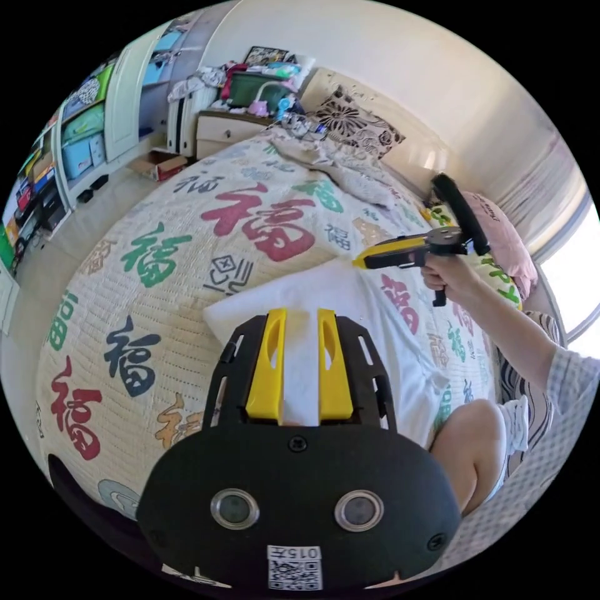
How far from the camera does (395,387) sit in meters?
0.20

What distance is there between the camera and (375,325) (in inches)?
9.33

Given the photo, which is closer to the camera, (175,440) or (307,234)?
(175,440)

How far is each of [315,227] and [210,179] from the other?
0.24 m

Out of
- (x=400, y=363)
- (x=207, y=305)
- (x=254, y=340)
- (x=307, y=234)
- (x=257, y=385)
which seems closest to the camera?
(x=257, y=385)

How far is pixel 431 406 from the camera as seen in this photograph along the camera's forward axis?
0.689 feet

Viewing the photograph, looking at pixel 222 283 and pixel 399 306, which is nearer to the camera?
pixel 222 283

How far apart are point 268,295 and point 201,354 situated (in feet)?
0.31

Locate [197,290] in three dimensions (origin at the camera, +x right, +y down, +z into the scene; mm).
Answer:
(-114, -16, 172)

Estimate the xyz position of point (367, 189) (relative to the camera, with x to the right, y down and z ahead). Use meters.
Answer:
(0.202, -0.353, 0.444)

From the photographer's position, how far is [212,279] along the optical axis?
0.18 meters

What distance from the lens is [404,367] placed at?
22.4 cm

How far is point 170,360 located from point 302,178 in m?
0.48

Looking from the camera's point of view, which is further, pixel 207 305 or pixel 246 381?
pixel 207 305

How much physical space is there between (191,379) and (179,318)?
6.2 centimetres

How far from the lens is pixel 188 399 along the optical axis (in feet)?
0.41

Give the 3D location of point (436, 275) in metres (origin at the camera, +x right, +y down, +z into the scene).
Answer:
(0.187, -0.042, 0.198)

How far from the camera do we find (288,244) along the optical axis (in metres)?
0.25

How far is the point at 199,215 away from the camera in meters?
0.22

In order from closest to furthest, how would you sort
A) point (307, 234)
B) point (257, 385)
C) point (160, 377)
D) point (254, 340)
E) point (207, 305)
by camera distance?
point (257, 385)
point (254, 340)
point (160, 377)
point (207, 305)
point (307, 234)

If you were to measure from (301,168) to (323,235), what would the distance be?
1.067 feet

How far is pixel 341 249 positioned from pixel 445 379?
1.047 ft

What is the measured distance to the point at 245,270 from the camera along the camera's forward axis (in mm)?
204
